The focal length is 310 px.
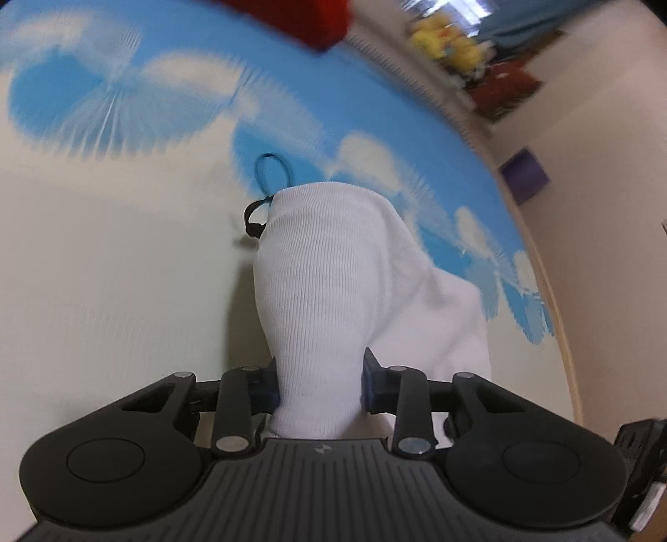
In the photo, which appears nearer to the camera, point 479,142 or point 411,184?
point 411,184

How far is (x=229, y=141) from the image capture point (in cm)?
31.3

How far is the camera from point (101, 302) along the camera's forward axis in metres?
0.164

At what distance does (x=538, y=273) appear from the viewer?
0.806 metres

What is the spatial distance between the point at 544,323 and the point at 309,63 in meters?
0.900

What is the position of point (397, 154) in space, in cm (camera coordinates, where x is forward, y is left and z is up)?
(57.2, -14.2, 24.8)

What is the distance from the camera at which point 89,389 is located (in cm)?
13.7

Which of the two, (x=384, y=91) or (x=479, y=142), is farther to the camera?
(x=479, y=142)

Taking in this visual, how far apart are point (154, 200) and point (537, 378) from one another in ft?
2.410

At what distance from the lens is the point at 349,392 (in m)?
0.113

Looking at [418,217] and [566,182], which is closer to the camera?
[418,217]

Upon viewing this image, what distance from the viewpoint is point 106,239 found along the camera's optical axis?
183 millimetres

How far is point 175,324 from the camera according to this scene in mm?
193

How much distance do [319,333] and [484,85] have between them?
1.589 meters

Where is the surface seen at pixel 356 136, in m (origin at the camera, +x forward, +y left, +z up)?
(0.501, -0.052, 0.251)

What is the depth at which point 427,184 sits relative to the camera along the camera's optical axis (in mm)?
590

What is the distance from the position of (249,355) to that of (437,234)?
40.3 centimetres

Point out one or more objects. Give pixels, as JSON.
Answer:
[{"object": "black looped cord", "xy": [267, 188]}, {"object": "small white knit garment", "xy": [346, 275]}]
